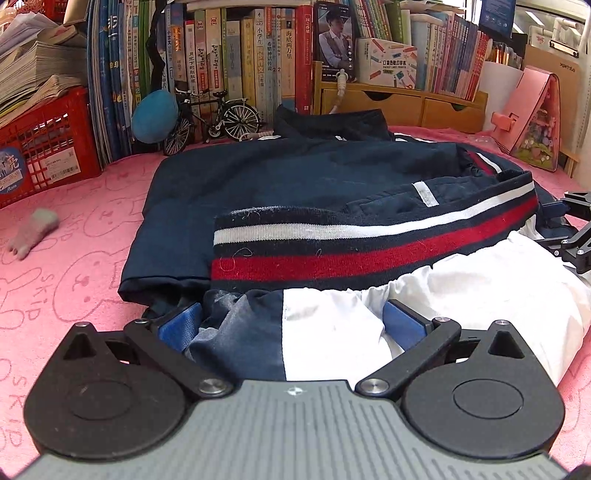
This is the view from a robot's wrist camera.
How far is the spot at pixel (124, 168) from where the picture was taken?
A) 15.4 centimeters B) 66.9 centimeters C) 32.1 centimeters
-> C)
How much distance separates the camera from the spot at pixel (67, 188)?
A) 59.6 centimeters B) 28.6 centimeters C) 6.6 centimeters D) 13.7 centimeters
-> B)
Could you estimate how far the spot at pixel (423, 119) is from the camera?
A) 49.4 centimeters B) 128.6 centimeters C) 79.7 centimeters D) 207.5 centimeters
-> A)
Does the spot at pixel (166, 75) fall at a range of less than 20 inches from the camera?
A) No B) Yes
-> B)
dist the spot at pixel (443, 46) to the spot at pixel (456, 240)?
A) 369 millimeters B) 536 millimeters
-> B)
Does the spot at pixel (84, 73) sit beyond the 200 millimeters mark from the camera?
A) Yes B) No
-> A)
